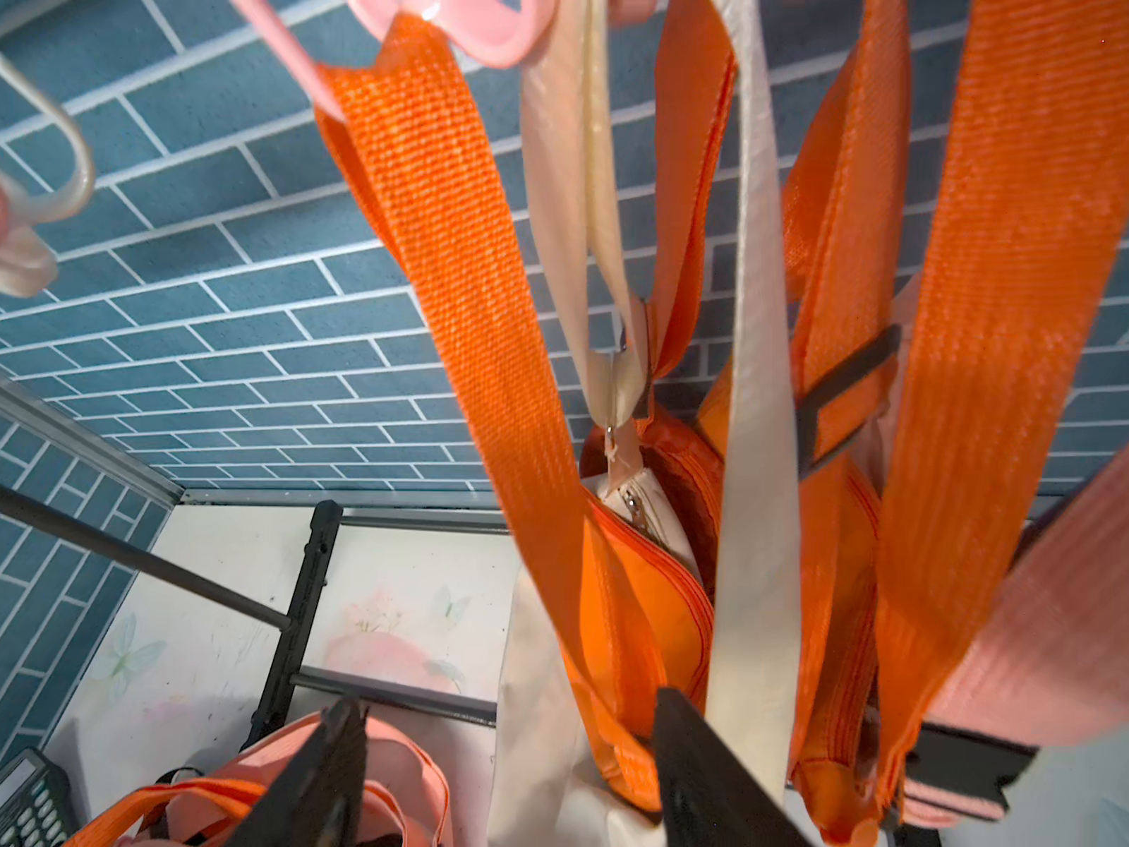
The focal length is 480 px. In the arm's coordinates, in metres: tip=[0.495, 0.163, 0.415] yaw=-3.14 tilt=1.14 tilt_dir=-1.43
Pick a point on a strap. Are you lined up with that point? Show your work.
Strap: pixel (1051, 145)
Going straight down, the gripper lands at: (619, 796)
Error right in the picture: about 0.113 m
Error up in the picture: about 0.073 m
Picture right, in the arm's axes = (cos(yaw), sin(yaw)) = (cos(-3.14), sin(-3.14)) = (-1.000, -0.002)
Picture up, in the arm's axes = (-sin(yaw), cos(yaw)) = (0.002, -1.000)
Move = error right * picture right + error up * picture up = 0.113 * (-1.000, -0.002) + 0.073 * (0.002, -1.000) = (-0.113, -0.073) m
New position = tip + move = (0.495, 0.163) + (-0.113, -0.073) = (0.382, 0.090) m
Length of the move = sqrt((-0.113)^2 + (-0.073)^2) = 0.135 m
Lined up (within 0.02 m)? 0.135 >= 0.02, so no
